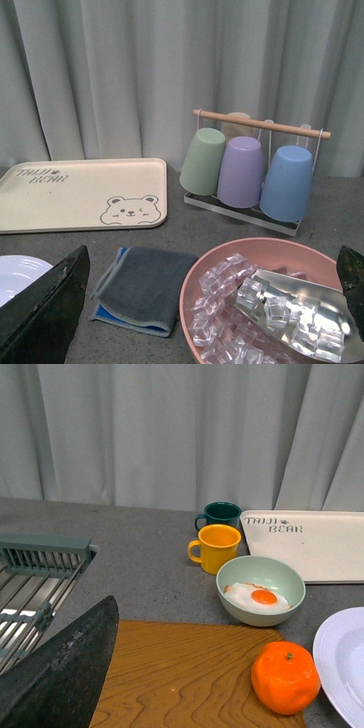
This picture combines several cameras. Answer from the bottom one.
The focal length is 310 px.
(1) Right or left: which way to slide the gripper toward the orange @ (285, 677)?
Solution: Going by the photo, right.
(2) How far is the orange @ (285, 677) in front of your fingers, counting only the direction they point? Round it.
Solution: The orange @ (285, 677): 13 centimetres.
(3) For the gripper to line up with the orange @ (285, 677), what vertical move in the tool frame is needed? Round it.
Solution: 21 centimetres down in the wrist view.
